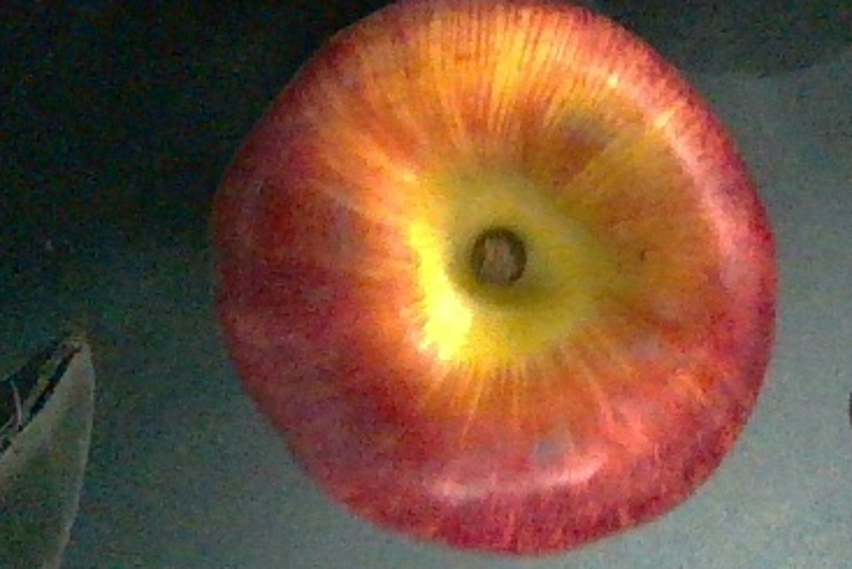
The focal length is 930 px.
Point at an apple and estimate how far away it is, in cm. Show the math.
Pixel: (495, 251)
Endpoints: (295, 75), (703, 482)
Span in pixels = √((703 - 295)² + (482 - 75)²) = 576 px
Real span ≈ 7.0 cm
Distance from the camera = focal length × real span / span in pixels = 930 × 7.0 / 576 = 11.3 cm
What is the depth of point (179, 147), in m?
0.177
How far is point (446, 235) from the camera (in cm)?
11.0
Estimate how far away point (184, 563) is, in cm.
17.4
